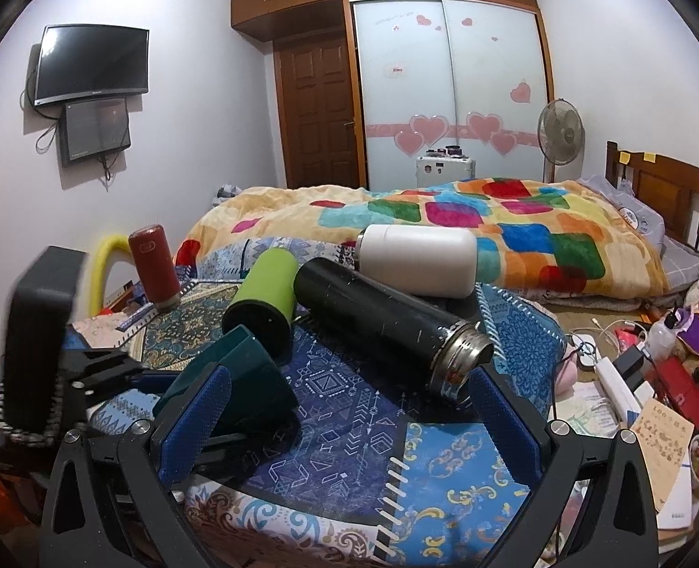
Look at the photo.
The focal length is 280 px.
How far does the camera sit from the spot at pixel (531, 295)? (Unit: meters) 0.580 m
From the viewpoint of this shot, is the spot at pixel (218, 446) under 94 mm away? no
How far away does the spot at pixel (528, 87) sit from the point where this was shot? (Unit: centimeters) 144.8 cm
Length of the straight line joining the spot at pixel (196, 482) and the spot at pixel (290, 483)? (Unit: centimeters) 6.8 cm
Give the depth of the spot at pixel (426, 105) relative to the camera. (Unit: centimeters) 176.0 cm
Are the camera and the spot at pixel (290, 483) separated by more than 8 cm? yes
